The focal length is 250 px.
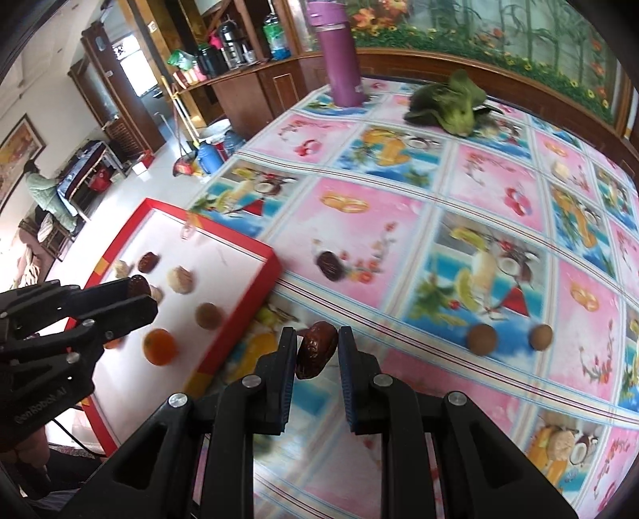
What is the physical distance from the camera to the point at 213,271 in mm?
226

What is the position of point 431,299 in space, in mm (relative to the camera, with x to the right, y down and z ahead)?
(91, 24, 181)

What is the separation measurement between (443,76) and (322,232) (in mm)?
1144

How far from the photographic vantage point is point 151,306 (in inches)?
4.75

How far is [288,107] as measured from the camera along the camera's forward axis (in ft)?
4.05

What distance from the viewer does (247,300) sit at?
180 mm

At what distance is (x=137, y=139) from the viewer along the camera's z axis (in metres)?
2.47

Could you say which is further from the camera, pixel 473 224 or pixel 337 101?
pixel 337 101

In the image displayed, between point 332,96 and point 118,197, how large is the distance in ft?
10.50

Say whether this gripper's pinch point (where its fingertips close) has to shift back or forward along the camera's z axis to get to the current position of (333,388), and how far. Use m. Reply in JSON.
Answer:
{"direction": "forward", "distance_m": 0.033}

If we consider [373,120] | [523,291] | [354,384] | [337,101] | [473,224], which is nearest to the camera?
[354,384]

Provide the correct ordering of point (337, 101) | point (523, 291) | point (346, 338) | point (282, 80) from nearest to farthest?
point (346, 338) < point (523, 291) < point (337, 101) < point (282, 80)

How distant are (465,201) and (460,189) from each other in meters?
0.02

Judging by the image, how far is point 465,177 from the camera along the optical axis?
238 mm

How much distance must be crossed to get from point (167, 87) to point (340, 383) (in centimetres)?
218.2

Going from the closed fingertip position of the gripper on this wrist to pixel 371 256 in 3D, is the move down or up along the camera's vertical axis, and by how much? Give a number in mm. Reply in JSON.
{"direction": "up", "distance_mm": 48}

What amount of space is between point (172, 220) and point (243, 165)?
128 mm

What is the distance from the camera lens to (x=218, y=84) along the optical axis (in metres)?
1.13

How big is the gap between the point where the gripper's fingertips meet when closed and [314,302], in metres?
0.07

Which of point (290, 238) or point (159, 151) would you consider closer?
point (290, 238)

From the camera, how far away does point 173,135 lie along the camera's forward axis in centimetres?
283.8

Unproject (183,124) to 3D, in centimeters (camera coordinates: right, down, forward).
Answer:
(-118.1, -128.6, 166.9)

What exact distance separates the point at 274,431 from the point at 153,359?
0.527 ft

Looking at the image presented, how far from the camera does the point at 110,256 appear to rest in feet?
0.87

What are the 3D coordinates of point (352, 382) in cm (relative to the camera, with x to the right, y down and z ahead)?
(1.3, 3.9, 7.9)

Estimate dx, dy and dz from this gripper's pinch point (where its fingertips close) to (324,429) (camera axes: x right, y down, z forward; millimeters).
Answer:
(5, 75, 17)

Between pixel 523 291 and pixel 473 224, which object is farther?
pixel 473 224
